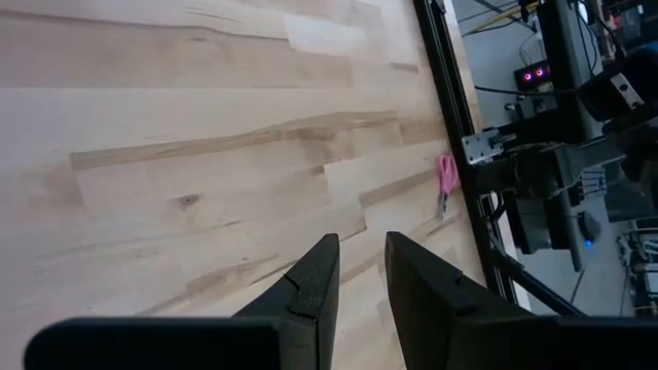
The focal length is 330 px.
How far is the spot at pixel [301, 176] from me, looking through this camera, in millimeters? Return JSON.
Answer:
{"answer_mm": 348}
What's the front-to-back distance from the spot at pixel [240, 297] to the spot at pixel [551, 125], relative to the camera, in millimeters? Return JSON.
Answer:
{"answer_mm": 528}
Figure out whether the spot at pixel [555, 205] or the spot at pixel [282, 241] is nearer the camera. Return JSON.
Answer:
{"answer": "spot at pixel [282, 241]"}
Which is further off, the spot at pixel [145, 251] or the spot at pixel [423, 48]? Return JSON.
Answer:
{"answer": "spot at pixel [423, 48]"}
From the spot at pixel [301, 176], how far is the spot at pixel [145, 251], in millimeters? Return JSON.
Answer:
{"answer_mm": 163}
